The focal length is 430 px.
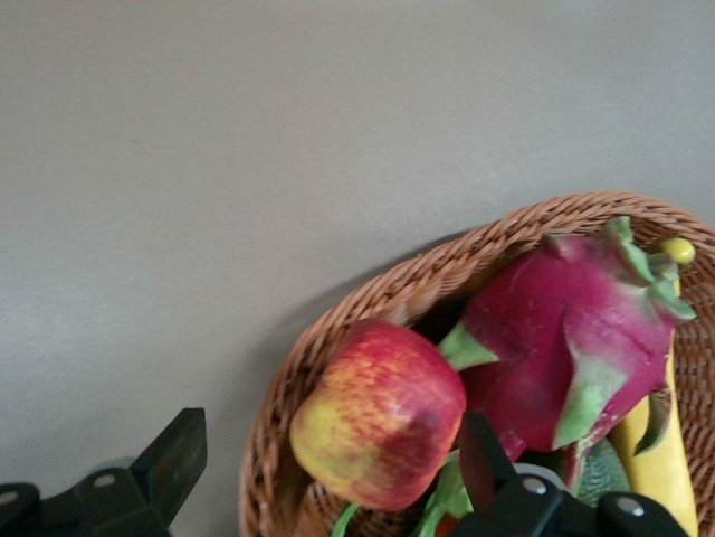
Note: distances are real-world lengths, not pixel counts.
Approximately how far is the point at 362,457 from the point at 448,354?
0.09 meters

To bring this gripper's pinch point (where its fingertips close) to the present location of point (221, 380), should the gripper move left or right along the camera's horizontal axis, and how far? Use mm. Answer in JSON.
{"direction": "left", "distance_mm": 75}

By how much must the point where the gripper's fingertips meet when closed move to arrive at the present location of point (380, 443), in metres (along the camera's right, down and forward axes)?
(0.017, -0.002, -0.011)

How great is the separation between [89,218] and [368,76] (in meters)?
0.20

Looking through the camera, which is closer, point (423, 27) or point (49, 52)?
point (49, 52)

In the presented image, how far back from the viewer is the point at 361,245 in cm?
28.6

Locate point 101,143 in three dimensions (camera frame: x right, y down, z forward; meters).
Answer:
(-0.154, -0.076, 0.254)

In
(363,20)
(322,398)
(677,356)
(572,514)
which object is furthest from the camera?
(677,356)

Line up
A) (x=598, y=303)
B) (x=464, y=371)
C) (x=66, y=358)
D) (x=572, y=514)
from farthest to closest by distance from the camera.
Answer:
(x=66, y=358) > (x=464, y=371) > (x=598, y=303) > (x=572, y=514)

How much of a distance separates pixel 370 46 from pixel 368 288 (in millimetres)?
175

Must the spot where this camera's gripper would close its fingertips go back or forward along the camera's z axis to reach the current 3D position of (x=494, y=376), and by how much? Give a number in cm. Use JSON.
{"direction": "forward", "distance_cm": 4.6}

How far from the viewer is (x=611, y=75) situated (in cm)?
33.4

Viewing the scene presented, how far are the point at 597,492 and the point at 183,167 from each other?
0.990ft

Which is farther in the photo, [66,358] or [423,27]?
[423,27]

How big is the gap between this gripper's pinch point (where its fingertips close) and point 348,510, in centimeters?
6.4

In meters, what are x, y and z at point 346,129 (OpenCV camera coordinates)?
(-0.009, -0.095, 0.286)

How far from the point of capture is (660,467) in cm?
24.7

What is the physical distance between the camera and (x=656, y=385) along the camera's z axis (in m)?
0.22

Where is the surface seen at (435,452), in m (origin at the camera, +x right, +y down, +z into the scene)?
(0.028, 0.066, 0.160)

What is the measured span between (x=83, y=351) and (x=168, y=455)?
16.6cm

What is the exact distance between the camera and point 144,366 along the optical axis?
0.26m

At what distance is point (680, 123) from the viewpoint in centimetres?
34.7

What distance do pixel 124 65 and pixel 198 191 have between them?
0.09m

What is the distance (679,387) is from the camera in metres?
0.31

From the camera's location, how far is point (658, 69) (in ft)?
1.13

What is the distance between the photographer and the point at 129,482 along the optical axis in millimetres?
106

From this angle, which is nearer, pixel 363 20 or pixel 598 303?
pixel 598 303
